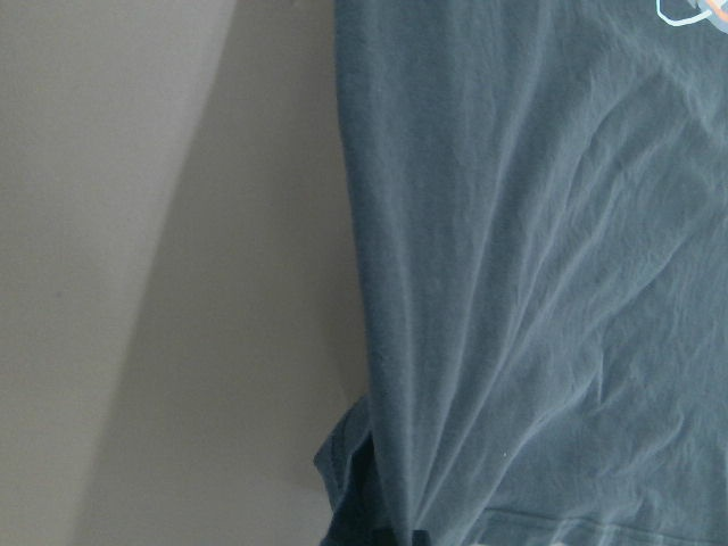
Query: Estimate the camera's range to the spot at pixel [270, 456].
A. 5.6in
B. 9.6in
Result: B.
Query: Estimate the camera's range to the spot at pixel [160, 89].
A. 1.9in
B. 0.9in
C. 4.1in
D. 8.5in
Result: D.
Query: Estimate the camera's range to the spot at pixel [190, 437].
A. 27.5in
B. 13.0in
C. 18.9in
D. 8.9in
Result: D.
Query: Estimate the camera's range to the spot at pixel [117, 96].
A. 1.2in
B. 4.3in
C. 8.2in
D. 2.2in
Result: C.
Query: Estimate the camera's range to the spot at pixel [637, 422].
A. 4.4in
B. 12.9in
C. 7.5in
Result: B.
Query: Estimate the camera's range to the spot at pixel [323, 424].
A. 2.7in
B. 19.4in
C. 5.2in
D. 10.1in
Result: D.
